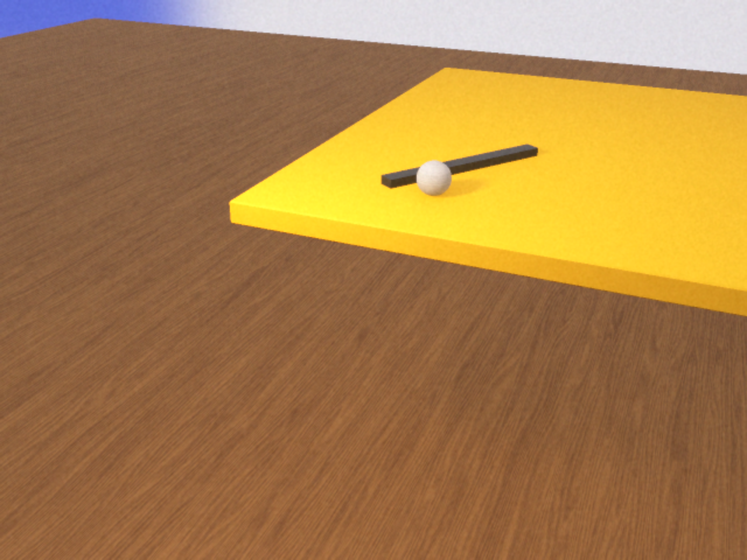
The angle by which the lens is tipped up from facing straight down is 63°.
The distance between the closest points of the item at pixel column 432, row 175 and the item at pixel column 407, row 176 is 2.5 centimetres.
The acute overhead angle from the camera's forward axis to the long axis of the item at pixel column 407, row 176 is 56°.
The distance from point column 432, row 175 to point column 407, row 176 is 6.2 centimetres.
